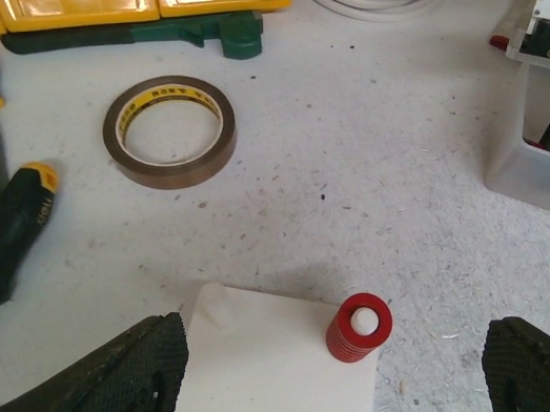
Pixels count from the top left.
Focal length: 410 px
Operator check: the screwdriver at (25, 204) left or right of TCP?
Left
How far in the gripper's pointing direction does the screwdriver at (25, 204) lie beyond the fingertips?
Roughly 16.4cm
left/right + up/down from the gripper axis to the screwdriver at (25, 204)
20.7cm left; 4.8cm down
